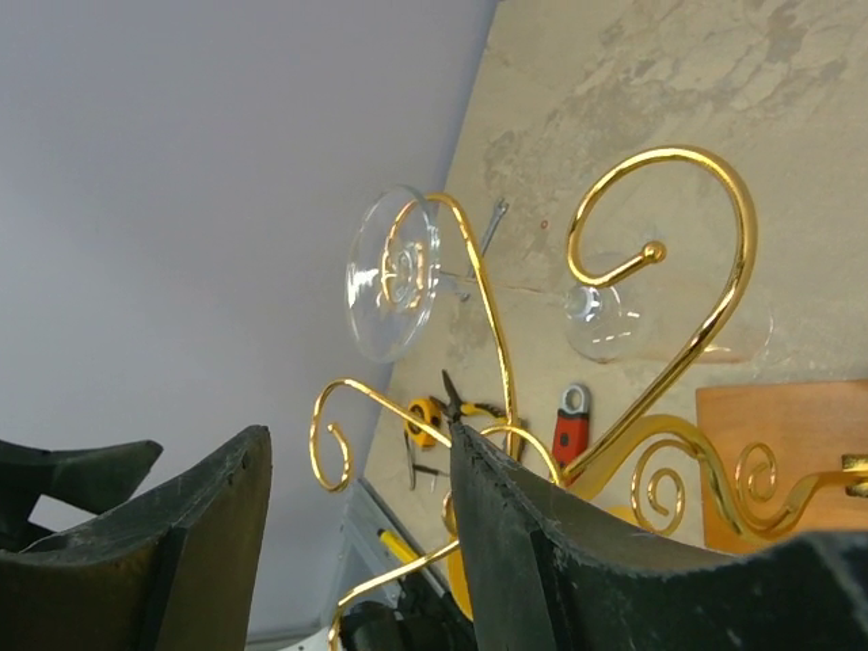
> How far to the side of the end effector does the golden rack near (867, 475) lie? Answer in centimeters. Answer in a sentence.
It comes to 30.9 cm to the right.
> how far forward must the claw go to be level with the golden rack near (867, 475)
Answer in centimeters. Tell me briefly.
Roughly 9.8 cm ahead of the tips.
